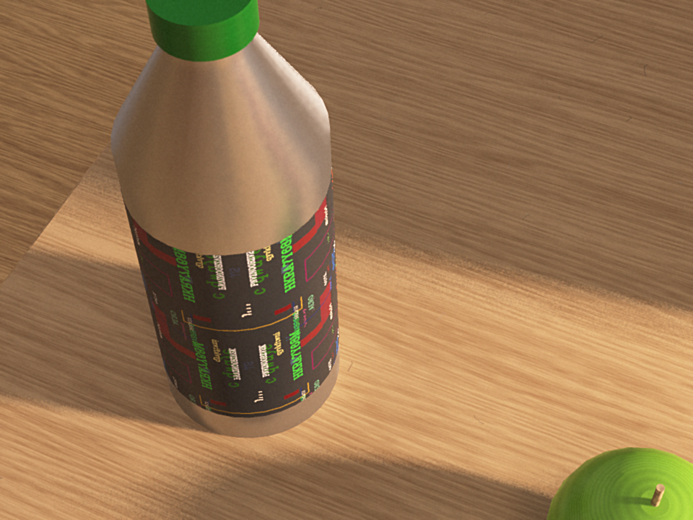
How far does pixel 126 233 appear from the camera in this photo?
53.4 cm

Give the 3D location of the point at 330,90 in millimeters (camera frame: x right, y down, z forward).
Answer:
(-7, -76, 581)

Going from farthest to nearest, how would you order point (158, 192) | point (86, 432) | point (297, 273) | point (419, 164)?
point (419, 164) > point (86, 432) > point (297, 273) > point (158, 192)

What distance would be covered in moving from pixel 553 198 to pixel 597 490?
0.170 m

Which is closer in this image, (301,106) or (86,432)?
(301,106)

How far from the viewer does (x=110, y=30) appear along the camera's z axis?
1625mm

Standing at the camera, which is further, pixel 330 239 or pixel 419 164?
pixel 419 164

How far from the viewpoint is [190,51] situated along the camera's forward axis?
0.345 m

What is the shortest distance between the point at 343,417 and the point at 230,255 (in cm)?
11.6

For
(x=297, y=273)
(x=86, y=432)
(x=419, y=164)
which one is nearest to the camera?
(x=297, y=273)

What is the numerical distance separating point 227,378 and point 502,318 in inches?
4.75

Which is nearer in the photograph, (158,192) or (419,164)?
(158,192)

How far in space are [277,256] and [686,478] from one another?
145 mm

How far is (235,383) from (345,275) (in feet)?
0.298

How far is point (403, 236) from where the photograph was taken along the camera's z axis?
530 millimetres

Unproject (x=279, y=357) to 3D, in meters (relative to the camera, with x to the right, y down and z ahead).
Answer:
(-0.023, 0.033, 0.437)

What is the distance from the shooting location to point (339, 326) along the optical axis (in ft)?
1.655

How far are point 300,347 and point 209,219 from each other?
3.27 inches

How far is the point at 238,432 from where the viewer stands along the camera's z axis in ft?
1.549

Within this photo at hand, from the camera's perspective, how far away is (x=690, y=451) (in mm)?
468

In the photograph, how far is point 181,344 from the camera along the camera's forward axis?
435mm

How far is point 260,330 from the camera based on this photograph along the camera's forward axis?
1.380ft

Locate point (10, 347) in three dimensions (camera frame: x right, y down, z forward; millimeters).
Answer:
(-130, 34, 501)
